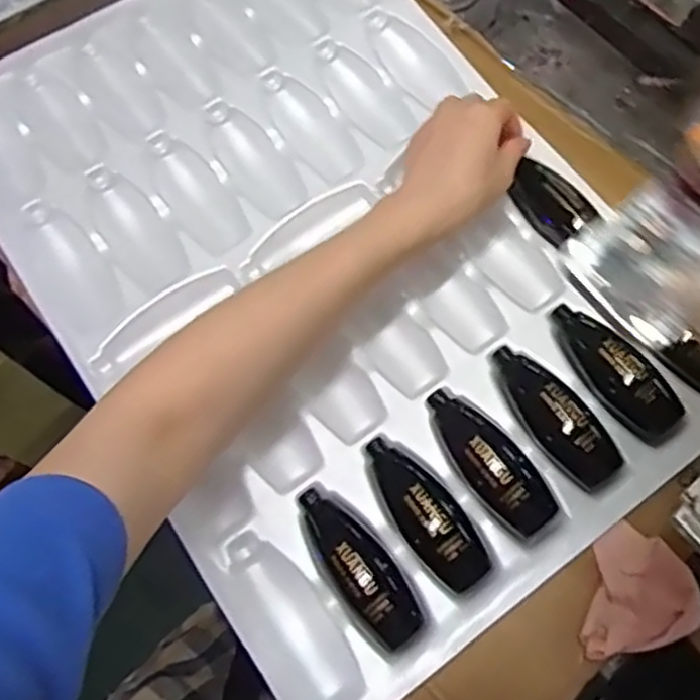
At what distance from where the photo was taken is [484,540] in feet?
1.470

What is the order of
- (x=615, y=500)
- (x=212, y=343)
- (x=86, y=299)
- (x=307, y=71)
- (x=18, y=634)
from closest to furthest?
1. (x=18, y=634)
2. (x=212, y=343)
3. (x=615, y=500)
4. (x=86, y=299)
5. (x=307, y=71)

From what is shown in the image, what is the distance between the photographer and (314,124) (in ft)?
1.857

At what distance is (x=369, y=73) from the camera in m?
0.578

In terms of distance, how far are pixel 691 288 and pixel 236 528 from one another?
1.189ft

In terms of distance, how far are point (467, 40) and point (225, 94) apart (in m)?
0.202

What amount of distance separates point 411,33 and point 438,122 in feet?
0.498

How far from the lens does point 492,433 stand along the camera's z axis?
0.460m

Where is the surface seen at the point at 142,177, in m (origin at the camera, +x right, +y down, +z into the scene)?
(-0.154, -0.130, 0.560)

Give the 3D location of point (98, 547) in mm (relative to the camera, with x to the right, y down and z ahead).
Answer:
(-98, 77, 306)

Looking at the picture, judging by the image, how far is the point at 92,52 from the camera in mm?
599

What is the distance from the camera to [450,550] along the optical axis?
0.434 meters

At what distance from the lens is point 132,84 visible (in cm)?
58.4

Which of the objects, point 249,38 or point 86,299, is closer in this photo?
point 86,299

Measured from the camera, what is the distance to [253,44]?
593 millimetres

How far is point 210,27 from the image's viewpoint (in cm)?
60.9

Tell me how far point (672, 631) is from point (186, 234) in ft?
1.322

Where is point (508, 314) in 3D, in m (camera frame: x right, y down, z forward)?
(0.107, -0.024, 0.496)

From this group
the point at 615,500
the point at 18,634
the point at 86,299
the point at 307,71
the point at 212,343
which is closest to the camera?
the point at 18,634

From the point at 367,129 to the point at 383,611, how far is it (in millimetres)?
340

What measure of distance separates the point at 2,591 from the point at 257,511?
0.201m

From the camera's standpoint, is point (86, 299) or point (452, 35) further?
point (452, 35)
